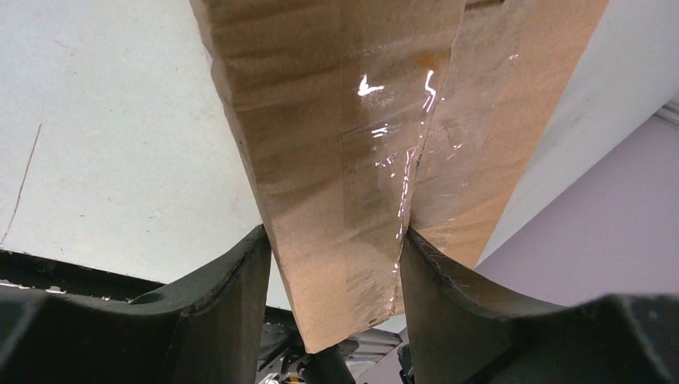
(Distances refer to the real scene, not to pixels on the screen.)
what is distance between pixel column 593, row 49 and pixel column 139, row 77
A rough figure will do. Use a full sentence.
The actual distance between pixel column 593, row 49 and pixel column 139, row 77 is close to 0.43 m.
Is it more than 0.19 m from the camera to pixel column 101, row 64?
nope
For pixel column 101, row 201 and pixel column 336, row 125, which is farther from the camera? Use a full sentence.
Between pixel column 101, row 201 and pixel column 336, row 125, the object deeper in the scene is pixel column 101, row 201.
